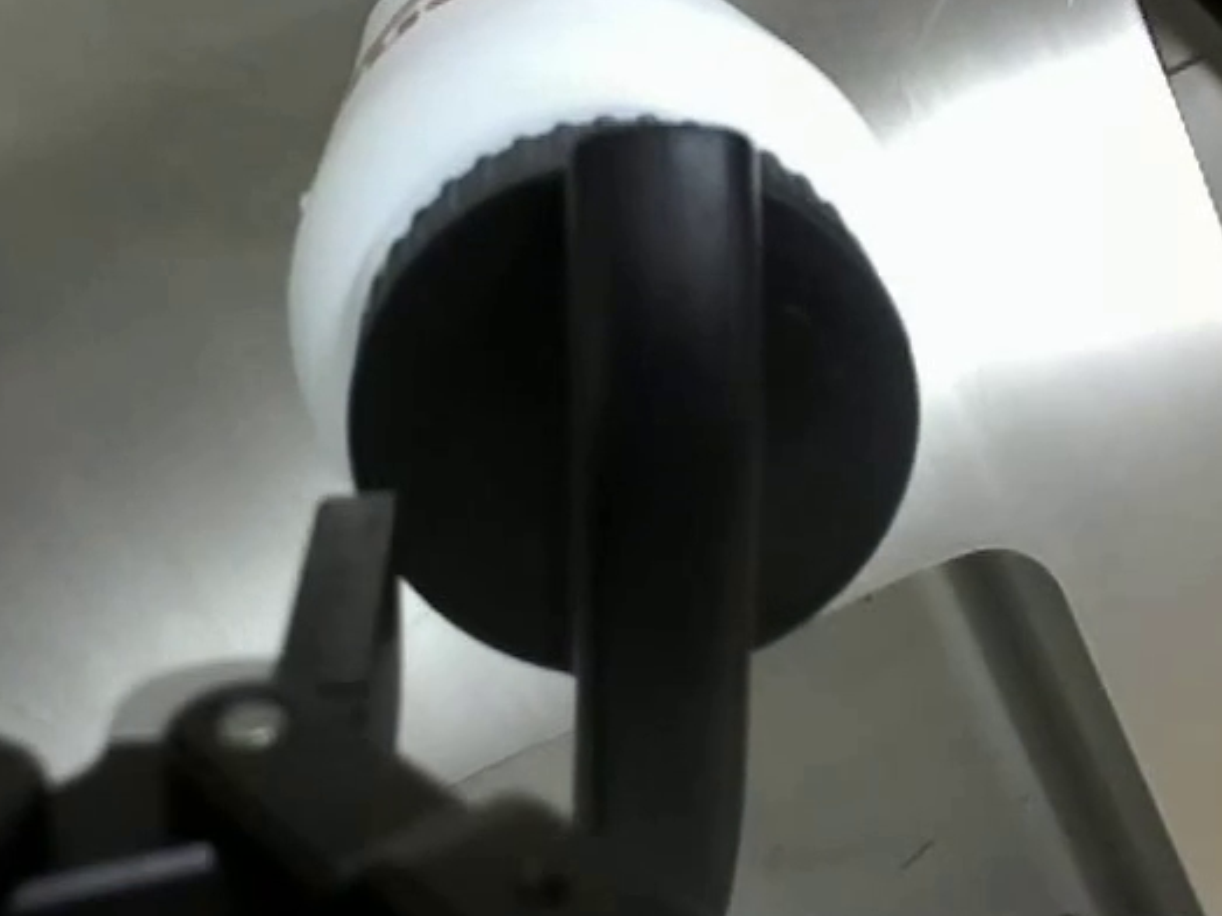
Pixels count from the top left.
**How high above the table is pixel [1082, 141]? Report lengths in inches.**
0 in.

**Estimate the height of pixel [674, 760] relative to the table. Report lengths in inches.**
11 in.

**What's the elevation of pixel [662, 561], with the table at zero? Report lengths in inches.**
11 in.

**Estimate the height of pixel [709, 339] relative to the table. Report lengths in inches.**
11 in.

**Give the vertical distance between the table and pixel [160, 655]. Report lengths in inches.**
0 in.

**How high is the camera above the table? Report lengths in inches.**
17 in.

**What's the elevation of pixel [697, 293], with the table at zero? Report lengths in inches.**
11 in.

